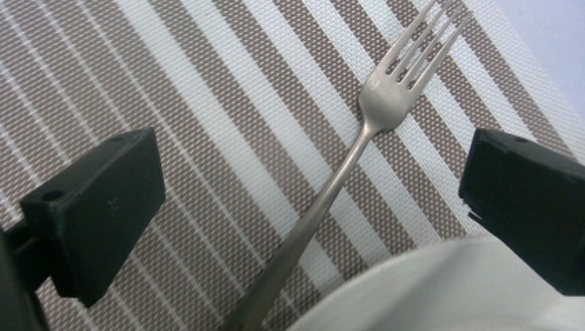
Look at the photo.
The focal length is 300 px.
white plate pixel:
column 442, row 290
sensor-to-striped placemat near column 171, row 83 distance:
11.9 cm
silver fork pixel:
column 345, row 162
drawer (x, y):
no drawer in this image
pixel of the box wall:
no box wall in this image
